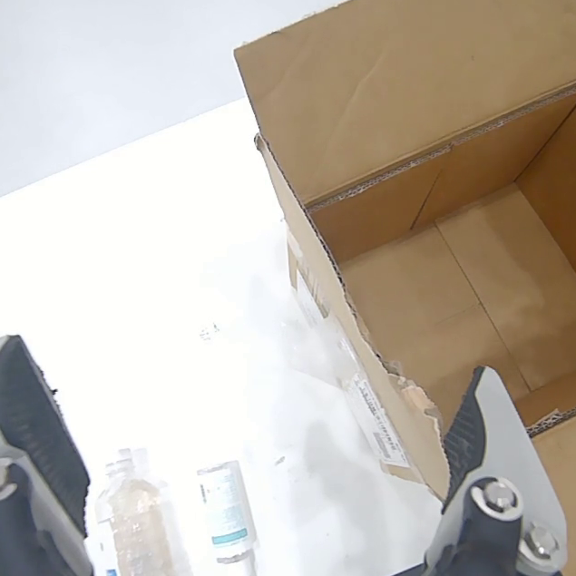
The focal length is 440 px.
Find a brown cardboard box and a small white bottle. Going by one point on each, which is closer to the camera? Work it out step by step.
Brown cardboard box: pixel (479, 200), depth ≈ 49.9 cm
Small white bottle: pixel (221, 483), depth ≈ 43.8 cm
Depths: 43.8 < 49.9
Closer: small white bottle
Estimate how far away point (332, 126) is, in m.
0.33
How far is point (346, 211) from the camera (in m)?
0.38
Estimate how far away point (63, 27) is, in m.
1.26
